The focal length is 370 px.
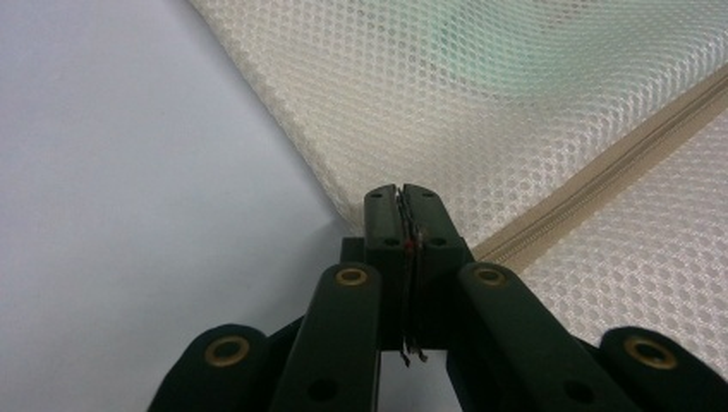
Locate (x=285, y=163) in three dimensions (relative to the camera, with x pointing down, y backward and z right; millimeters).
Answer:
(-14, -126, -26)

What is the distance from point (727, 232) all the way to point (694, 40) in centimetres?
7.8

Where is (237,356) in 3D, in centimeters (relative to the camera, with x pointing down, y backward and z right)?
(2.3, -5.6, -1.9)

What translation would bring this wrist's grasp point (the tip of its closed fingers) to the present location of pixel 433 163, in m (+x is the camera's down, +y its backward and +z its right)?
(-0.022, -0.014, 0.014)

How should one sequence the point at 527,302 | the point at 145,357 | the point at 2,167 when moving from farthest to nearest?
the point at 2,167
the point at 145,357
the point at 527,302

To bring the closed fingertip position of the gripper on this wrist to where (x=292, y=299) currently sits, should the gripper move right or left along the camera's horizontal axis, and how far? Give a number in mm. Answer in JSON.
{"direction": "left", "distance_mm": 30}

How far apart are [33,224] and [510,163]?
15.0 cm

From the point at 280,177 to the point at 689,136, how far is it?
0.154 metres

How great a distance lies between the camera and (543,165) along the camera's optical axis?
0.123 meters

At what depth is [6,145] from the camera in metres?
0.122

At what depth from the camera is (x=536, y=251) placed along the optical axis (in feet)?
0.342

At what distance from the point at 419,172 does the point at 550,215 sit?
1.64 inches

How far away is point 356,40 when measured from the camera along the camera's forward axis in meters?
0.147

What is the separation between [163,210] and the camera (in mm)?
116

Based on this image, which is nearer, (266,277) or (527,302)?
(527,302)

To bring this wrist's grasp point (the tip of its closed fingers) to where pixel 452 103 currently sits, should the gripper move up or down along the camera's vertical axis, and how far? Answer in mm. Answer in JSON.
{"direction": "up", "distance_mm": 46}

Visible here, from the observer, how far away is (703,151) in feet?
0.454

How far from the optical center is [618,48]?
14.7 cm

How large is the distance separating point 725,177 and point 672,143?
20 millimetres

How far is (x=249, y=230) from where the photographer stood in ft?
0.376

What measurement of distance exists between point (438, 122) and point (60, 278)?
12.8 cm

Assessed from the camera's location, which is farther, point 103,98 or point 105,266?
point 103,98

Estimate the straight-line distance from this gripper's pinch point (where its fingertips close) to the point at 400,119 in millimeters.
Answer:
45

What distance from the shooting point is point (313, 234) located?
116mm

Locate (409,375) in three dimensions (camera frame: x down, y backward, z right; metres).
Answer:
(0.044, -0.097, 0.012)

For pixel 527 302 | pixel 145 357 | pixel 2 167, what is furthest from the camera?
pixel 2 167

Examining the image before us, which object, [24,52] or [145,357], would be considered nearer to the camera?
[145,357]
